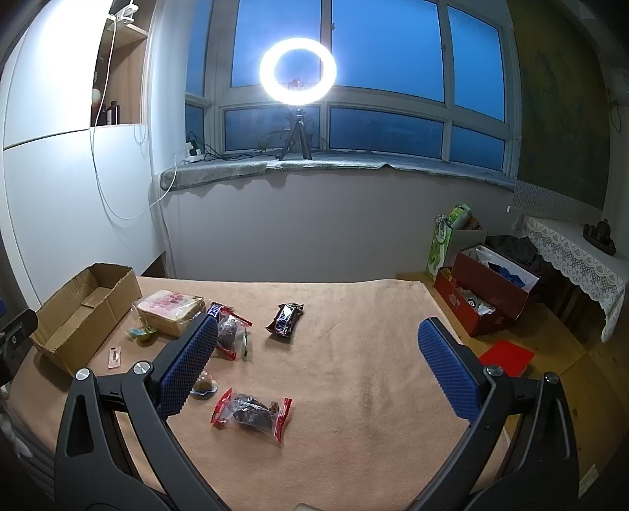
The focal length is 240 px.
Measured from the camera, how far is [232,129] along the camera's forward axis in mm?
1381

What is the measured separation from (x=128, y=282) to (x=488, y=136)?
2.31 m

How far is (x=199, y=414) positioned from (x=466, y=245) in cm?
96.1

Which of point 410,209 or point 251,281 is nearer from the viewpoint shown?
point 410,209

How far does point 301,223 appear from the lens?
859 mm

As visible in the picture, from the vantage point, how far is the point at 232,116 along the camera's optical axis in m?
1.35

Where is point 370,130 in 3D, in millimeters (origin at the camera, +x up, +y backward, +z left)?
(784, -1447, -358)

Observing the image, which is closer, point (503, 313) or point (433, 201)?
point (503, 313)

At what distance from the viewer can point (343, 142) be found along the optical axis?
4.833ft

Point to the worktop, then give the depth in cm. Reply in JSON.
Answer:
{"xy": [374, 353], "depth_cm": 31.1}

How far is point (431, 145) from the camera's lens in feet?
4.92

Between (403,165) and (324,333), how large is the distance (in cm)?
70.7

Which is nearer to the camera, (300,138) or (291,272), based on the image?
(300,138)

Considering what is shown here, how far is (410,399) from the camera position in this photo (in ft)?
0.77

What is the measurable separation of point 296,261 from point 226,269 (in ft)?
0.95

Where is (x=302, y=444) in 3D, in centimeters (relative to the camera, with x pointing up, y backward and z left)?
(-20.4, -19.0, 1.5)

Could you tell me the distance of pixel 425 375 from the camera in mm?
266

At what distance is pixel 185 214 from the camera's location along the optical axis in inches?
32.35
